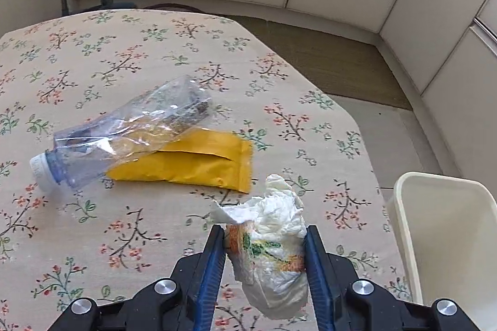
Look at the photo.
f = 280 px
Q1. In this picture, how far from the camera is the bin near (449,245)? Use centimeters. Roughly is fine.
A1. ~41 centimeters

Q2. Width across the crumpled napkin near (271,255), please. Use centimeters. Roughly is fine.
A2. ~3 centimeters

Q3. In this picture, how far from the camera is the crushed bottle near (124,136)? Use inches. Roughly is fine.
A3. ~9 inches

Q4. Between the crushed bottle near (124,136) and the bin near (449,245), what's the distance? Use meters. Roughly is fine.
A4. ~0.51 meters

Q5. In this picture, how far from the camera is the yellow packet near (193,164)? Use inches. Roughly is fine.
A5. ~10 inches

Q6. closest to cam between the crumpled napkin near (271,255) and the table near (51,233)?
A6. The crumpled napkin

